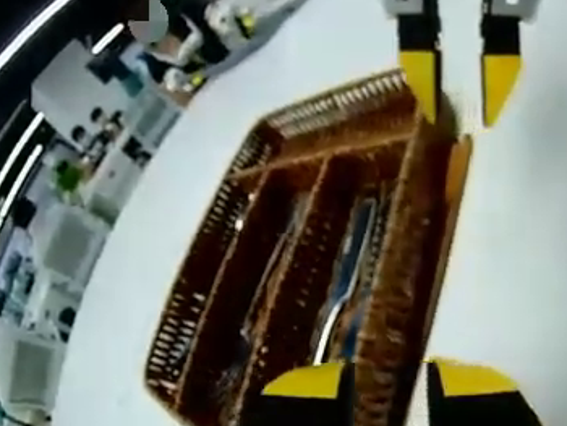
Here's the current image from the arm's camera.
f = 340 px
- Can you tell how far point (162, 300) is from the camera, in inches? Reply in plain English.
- From where the picture was taken, point (162, 300) is about 18.3 in away.
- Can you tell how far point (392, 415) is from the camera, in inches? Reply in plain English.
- From where the picture was taken, point (392, 415) is about 6.8 in away.
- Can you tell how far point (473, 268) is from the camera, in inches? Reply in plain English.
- From where the picture was taken, point (473, 268) is about 7.5 in away.
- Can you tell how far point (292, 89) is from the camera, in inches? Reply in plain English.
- From where the picture was taken, point (292, 89) is about 22.2 in away.
